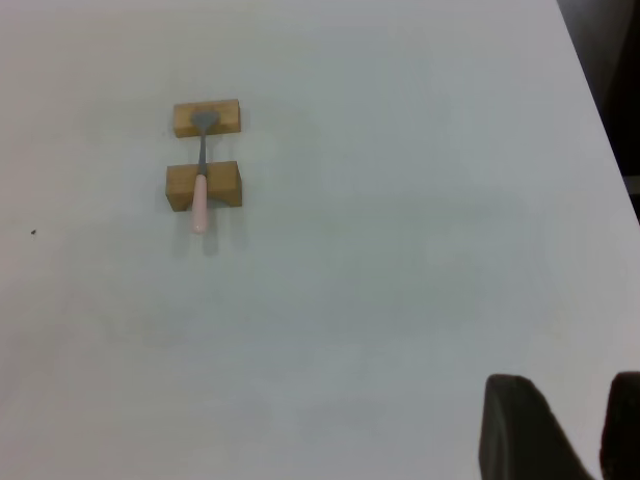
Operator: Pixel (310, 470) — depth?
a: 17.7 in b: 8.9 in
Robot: a
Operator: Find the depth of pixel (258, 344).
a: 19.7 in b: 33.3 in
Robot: a
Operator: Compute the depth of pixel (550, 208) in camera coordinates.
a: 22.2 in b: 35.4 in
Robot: a
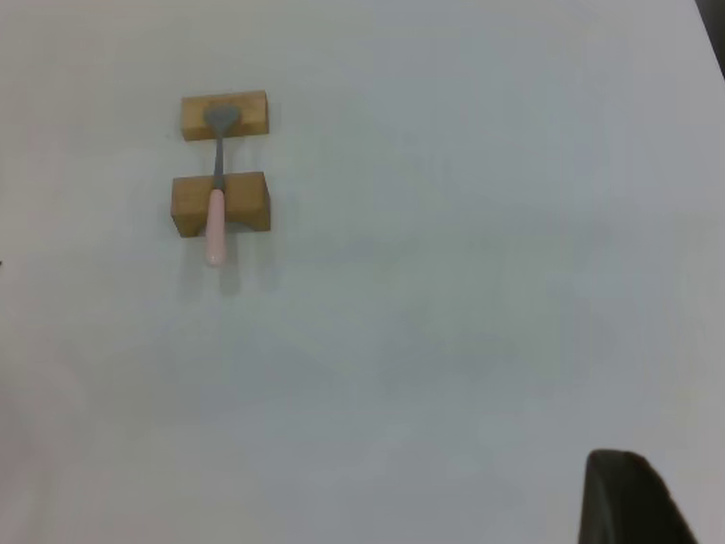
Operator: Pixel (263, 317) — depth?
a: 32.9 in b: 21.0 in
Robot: b
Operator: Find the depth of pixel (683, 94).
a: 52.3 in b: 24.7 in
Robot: b
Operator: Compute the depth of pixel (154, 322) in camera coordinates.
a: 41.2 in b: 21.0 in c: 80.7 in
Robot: b
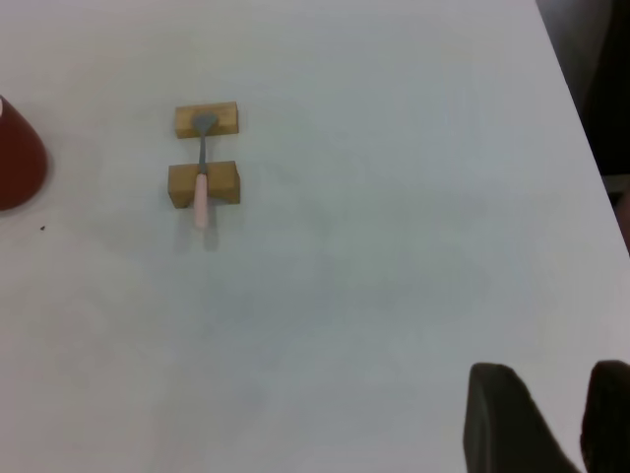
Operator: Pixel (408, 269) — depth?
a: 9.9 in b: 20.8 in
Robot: b
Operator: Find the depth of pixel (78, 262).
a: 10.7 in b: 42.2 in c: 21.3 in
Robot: c
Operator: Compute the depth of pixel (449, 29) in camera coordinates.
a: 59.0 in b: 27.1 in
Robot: b
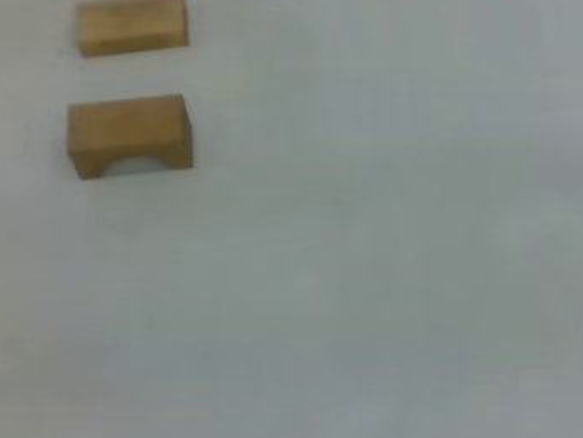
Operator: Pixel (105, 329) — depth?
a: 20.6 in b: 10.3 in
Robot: a
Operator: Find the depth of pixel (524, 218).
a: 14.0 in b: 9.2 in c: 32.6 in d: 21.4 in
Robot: d
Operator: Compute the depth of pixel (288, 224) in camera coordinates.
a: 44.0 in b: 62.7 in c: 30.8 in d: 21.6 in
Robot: d
